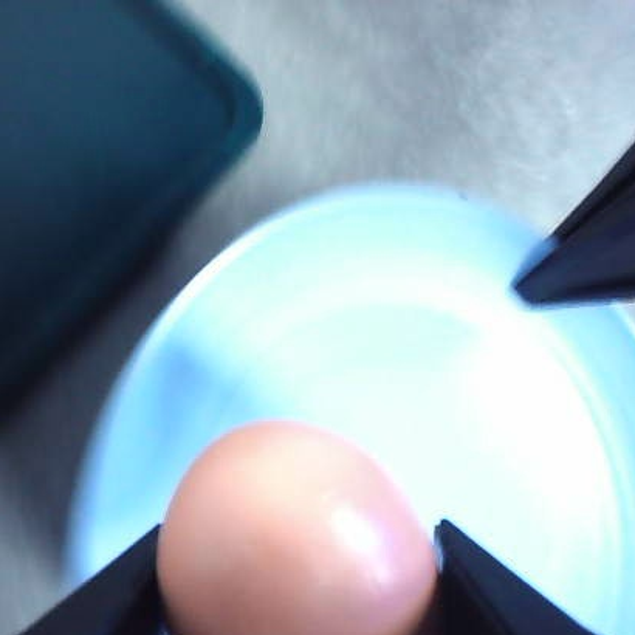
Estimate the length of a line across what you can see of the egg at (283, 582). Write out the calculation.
Physical span ~ 4.1 cm
Opposite edges: (158, 582), (440, 582)
Span in pixels = 440 - 158 = 282 px
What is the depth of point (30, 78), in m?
0.290
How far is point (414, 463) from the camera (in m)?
0.223
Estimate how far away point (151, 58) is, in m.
0.307
